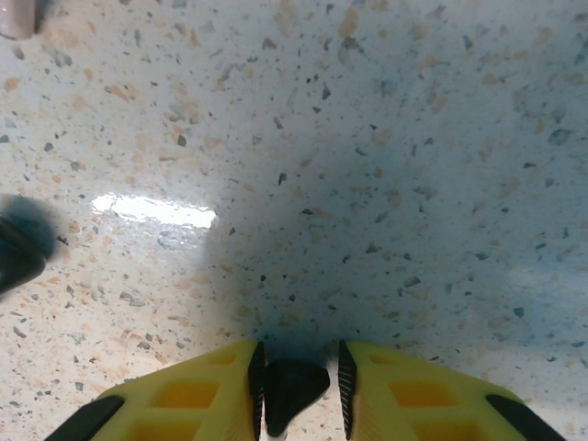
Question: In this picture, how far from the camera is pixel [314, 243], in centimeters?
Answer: ~8.0 cm.

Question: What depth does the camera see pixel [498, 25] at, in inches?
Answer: ~2.4 in.

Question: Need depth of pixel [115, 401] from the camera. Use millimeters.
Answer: ~61 mm.

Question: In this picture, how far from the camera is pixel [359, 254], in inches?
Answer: ~3.1 in.

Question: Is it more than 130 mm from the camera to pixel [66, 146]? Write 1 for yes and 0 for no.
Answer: 0

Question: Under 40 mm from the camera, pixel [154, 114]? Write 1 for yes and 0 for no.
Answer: 0

